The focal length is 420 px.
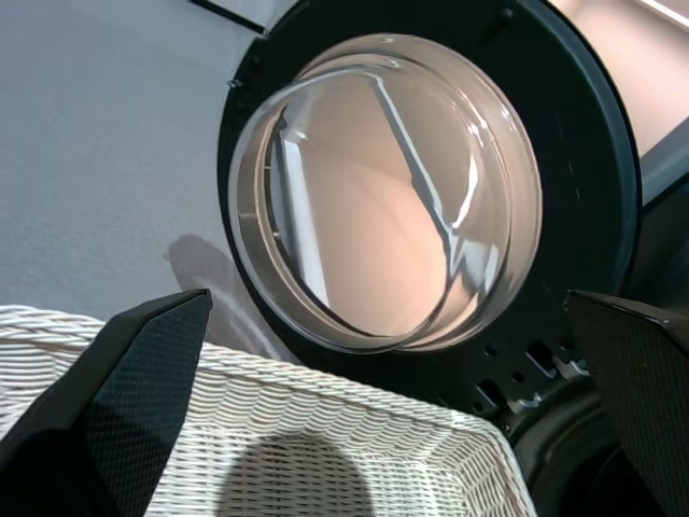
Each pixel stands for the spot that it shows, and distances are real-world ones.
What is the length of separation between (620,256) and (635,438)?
0.250 meters

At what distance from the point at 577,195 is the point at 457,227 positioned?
0.086 m

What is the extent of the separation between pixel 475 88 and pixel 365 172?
0.106 metres

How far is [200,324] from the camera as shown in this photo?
0.102 metres

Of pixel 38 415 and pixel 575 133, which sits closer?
pixel 38 415

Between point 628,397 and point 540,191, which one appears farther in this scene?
point 540,191

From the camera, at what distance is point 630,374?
88mm

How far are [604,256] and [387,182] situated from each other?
6.68 inches

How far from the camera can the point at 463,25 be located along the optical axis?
0.292m

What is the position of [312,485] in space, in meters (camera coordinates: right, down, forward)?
(-0.019, 0.148, 0.278)

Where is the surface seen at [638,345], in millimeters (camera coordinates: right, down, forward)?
(61, 17, 85)

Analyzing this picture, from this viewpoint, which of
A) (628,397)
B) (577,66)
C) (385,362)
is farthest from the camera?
(385,362)

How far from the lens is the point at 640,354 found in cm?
8.5

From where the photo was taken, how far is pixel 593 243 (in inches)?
11.68

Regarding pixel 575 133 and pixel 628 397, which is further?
pixel 575 133

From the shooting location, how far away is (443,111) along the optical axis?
0.309 m

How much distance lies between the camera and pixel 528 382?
0.352m

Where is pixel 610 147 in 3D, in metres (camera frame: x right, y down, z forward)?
(0.178, -0.077, 0.274)

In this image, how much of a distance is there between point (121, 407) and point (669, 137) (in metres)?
0.370

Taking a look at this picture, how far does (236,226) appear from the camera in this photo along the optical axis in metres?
0.425

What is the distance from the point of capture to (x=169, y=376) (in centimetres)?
8.8

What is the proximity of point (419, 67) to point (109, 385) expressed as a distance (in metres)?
0.310

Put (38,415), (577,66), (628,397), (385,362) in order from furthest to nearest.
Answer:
1. (385,362)
2. (577,66)
3. (628,397)
4. (38,415)
